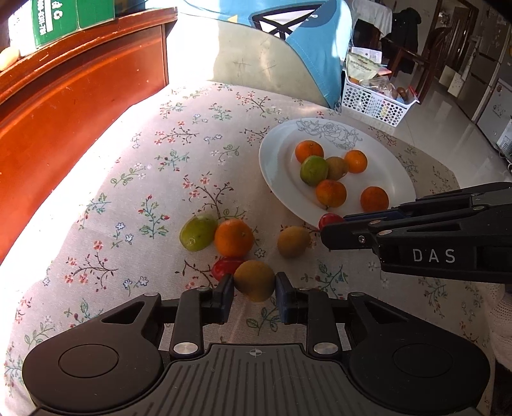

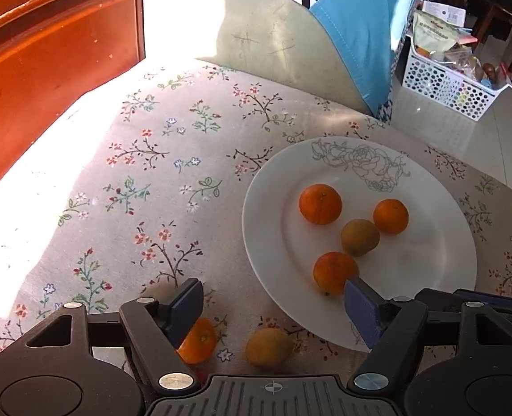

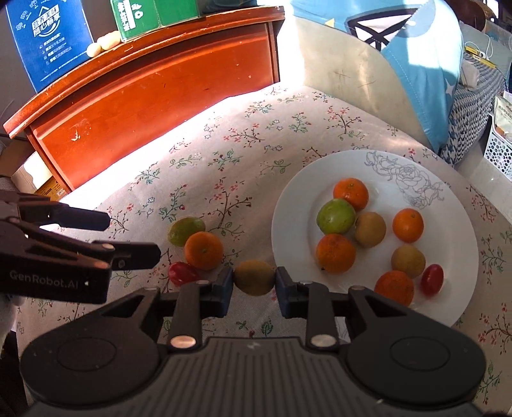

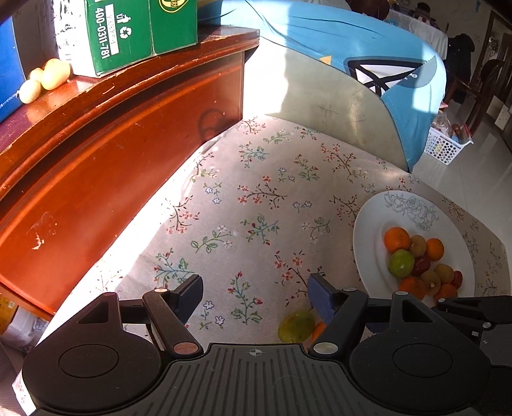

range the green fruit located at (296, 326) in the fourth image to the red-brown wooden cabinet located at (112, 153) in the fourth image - 237 mm
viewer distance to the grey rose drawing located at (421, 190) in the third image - 201 mm
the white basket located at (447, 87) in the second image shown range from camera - 1004 mm
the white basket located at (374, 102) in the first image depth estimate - 1015 mm
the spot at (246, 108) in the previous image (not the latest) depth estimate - 355 mm
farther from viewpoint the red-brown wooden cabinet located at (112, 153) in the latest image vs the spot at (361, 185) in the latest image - the spot at (361, 185) in the latest image
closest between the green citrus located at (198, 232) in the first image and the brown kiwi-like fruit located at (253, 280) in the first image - the brown kiwi-like fruit
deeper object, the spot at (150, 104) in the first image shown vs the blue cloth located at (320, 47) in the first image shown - the spot at (150, 104) in the first image shown
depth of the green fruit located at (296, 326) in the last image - 186 mm
